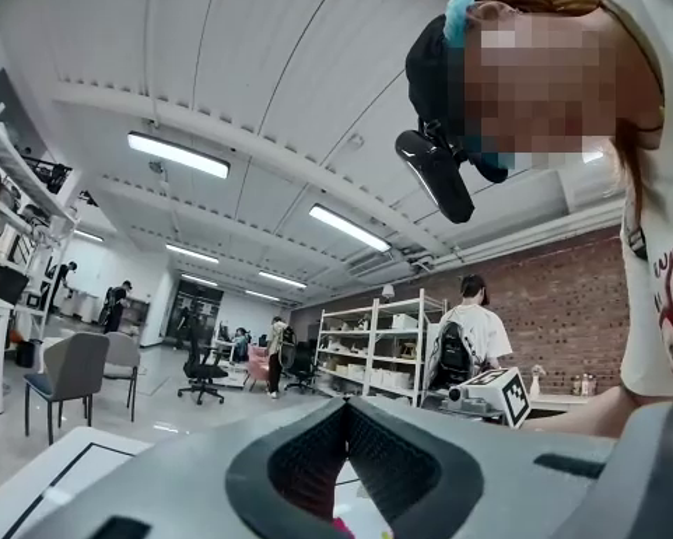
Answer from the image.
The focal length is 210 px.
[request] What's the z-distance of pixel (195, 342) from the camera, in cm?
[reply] 250 cm
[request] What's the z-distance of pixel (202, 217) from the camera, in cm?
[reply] 344 cm
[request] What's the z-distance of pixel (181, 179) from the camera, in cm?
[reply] 269 cm
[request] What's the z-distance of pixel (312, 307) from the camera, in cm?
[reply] 611 cm
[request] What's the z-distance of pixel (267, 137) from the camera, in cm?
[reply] 203 cm
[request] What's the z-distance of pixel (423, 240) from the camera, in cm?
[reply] 303 cm
